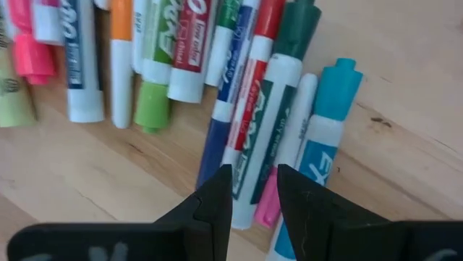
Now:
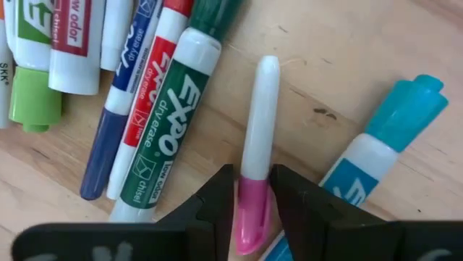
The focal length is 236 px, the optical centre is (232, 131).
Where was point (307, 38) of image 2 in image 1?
[369, 61]
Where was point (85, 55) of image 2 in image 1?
[200, 72]
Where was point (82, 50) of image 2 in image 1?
[198, 68]
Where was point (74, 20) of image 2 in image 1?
[195, 46]
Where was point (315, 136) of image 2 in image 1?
[372, 140]
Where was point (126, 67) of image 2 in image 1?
[227, 82]
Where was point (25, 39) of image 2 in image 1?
[153, 61]
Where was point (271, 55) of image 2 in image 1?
hidden
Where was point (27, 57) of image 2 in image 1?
[152, 75]
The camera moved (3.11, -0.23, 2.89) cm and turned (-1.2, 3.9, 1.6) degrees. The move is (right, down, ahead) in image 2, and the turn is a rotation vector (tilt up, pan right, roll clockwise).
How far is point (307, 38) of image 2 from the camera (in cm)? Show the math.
Same point in image 1: (369, 61)
Lens distortion: small
Without the rotation = (369, 61) rotated by (1.2, -3.9, -1.6) degrees = (347, 55)
Parallax in x = 347 - 307 = 40 px
Pixels from centre = 347 - 232 = 115 px
Depth = (focal length * move right - pixels from centre * move ahead) / parallax = (236 * 3.11 - 115 * 2.89) / 40 = (733.96 - 332.35) / 40 = 401.61 / 40 = 10.0 cm
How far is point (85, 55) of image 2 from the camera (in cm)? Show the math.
Same point in image 1: (200, 72)
Lens distortion: small
Without the rotation = (200, 72) rotated by (1.2, -3.9, -1.6) degrees = (181, 67)
Parallax in x = 181 - 85 = 96 px
Pixels from centre = 181 - 232 = -51 px
Depth = (focal length * move right - pixels from centre * move ahead) / parallax = (236 * 3.11 - (-51) * 2.89) / 96 = (733.96 - (-147.39)) / 96 = 881.35 / 96 = 9.2 cm
